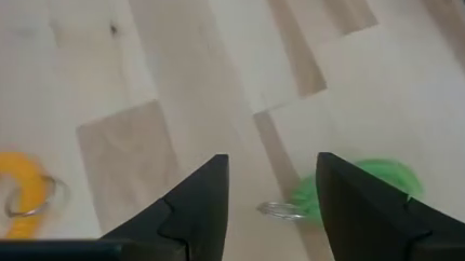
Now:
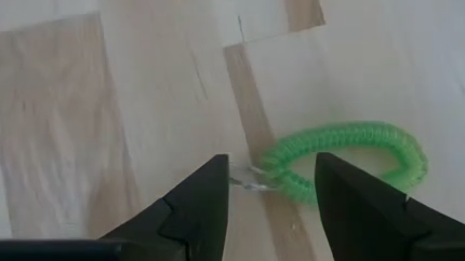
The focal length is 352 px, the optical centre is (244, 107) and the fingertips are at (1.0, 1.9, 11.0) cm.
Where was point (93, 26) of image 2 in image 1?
[155, 110]
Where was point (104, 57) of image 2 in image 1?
[165, 132]
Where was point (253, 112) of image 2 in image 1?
[281, 161]
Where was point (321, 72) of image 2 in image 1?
[330, 125]
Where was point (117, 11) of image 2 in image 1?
[172, 97]
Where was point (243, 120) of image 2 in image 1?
[274, 168]
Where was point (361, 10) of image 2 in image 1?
[354, 74]
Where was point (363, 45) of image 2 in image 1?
[360, 101]
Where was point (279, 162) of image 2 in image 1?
[306, 197]
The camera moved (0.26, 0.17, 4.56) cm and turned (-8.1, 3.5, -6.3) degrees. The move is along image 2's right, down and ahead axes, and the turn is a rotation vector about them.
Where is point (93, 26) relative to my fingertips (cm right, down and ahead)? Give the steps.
Same point in image 1: (155, 110)
Lens distortion: small
Without the rotation = (155, 110) rotated by (8.1, -3.5, 6.3) degrees = (134, 48)
Shift in x = 134 - 93 = 41 px
Pixels from centre = 134 - 244 = -110 px
Depth = (focal length × move right - pixels from centre × move ahead) / shift = (352 × 0.26 - (-110) × 4.56) / 41 = (91.52 - (-501.6)) / 41 = 593.12 / 41 = 14.5 cm
Right of the camera = (x - centre x) × depth / focal length = (93 - 244) × 14.5 / 352 = -6.2 cm
Down from the camera = (y - centre y) × depth / focal length = (26 - 107) × 14.5 / 352 = -3.3 cm
From the fingertips = (right, down, depth) - fingertips = (-6.2, -3.3, 14.5) - (1.0, 1.9, 11.0) = (-7.2, -5.2, 3.5) cm
Is that point where the fingertips would close? no
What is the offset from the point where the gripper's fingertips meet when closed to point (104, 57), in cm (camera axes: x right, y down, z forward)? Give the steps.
Same point in image 1: (165, 132)
Lens distortion: small
Without the rotation = (165, 132) rotated by (8.1, -3.5, 6.3) degrees = (142, 72)
Shift in x = 142 - 104 = 38 px
Pixels from centre = 142 - 244 = -102 px
Depth = (focal length × move right - pixels from centre × move ahead) / shift = (352 × 0.26 - (-102) × 4.56) / 38 = (91.52 - (-465.12)) / 38 = 556.64 / 38 = 14.6 cm
Right of the camera = (x - centre x) × depth / focal length = (104 - 244) × 14.6 / 352 = -5.8 cm
Down from the camera = (y - centre y) × depth / focal length = (57 - 107) × 14.6 / 352 = -2.1 cm
From the fingertips = (right, down, depth) - fingertips = (-5.8, -2.1, 14.6) - (1.0, 1.9, 11.0) = (-6.8, -4.0, 3.6) cm
Is that point where the fingertips would close? no
